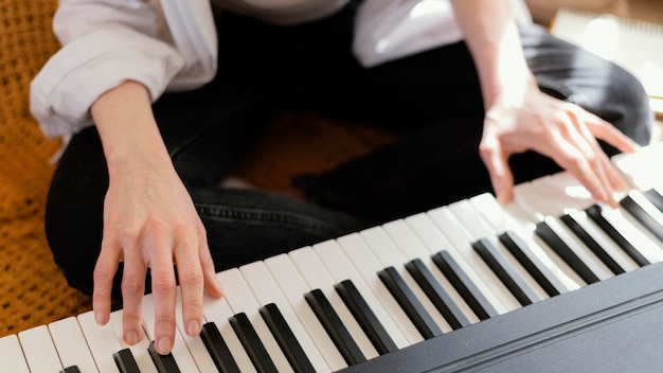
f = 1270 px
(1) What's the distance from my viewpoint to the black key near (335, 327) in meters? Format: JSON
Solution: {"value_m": 1.19}
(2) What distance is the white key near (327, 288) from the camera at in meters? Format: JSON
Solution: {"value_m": 1.24}
